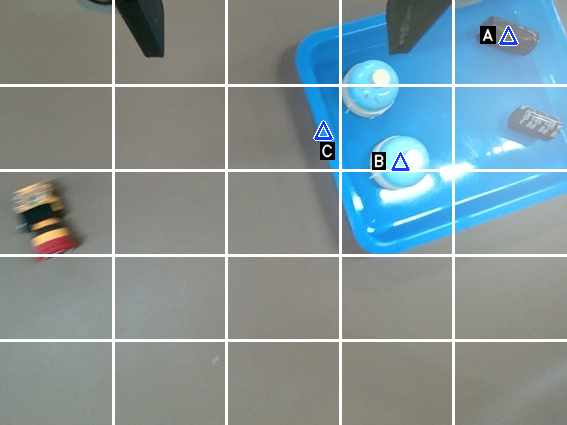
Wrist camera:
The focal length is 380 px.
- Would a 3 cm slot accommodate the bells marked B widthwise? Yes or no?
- no
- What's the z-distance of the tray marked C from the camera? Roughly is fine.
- 42 cm
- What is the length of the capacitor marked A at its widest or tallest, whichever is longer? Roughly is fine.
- 7 cm
